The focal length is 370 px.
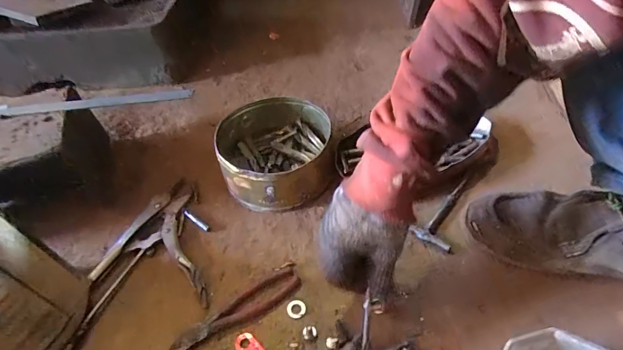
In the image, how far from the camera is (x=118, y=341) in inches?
17.71

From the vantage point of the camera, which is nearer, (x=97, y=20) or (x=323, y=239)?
(x=323, y=239)

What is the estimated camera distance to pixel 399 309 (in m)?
0.460

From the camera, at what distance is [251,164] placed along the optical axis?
626 mm

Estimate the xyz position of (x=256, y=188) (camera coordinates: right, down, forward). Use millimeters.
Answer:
(-80, 19, 541)

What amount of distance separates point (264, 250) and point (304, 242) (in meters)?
0.057

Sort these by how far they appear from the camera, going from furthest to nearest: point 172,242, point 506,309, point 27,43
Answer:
point 27,43, point 172,242, point 506,309

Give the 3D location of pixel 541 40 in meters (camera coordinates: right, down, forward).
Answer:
(0.192, -0.112, 0.310)

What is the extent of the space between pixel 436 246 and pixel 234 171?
0.303 m

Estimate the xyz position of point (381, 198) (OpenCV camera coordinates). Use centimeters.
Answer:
(6.9, 2.3, 36.2)

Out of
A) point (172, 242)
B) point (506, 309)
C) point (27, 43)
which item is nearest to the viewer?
point (506, 309)

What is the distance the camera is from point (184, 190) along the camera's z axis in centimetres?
61.0

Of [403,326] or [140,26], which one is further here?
[140,26]

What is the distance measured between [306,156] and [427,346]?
1.078 feet

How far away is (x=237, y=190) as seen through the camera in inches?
22.30

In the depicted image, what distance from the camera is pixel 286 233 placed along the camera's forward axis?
1.798ft

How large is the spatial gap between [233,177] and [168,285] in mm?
170

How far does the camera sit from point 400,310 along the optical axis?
460 mm

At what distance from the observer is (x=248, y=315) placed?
1.512 ft

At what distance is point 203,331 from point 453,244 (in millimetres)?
342

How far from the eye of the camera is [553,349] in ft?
1.256

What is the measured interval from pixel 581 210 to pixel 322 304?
324mm
